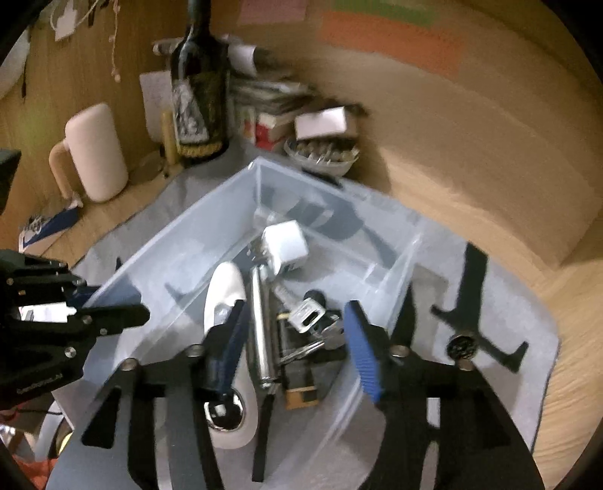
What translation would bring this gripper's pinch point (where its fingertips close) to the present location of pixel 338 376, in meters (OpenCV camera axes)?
(0.032, 0.064, 0.031)

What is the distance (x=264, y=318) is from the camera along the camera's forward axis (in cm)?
17.2

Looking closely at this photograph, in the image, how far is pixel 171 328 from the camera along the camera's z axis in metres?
0.168

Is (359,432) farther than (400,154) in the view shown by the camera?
No

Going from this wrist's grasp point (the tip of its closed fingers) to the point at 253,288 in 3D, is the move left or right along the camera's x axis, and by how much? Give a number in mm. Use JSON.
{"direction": "left", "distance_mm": 37}

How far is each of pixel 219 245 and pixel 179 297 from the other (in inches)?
2.47

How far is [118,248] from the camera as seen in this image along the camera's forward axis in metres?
0.212

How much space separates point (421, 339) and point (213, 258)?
0.701ft

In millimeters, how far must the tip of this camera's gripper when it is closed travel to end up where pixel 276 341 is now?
50

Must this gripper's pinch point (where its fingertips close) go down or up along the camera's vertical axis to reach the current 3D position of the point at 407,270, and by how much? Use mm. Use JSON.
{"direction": "up", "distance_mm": 22}

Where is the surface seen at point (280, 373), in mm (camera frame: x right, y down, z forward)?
(-12, 89, 148)

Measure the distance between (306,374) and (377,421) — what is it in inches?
2.87

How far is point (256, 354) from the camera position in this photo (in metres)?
0.156

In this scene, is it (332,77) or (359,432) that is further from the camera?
(332,77)

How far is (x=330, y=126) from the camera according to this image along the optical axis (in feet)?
0.886

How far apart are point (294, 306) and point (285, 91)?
252mm

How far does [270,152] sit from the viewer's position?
30.1 centimetres

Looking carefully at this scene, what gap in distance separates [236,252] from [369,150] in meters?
0.260

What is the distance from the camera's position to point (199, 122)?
238 millimetres

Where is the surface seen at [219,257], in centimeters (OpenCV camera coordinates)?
(-7.6, 0.8, 21.9)

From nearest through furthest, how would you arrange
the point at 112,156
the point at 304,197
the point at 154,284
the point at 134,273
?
1. the point at 134,273
2. the point at 154,284
3. the point at 304,197
4. the point at 112,156

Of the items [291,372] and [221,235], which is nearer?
[291,372]

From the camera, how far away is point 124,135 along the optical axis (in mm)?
295

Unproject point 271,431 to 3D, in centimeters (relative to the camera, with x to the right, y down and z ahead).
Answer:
(-1.8, 13.1, 12.7)

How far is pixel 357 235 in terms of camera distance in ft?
0.658

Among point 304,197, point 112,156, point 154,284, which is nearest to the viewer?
point 154,284

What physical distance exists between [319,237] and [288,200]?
4.8 centimetres
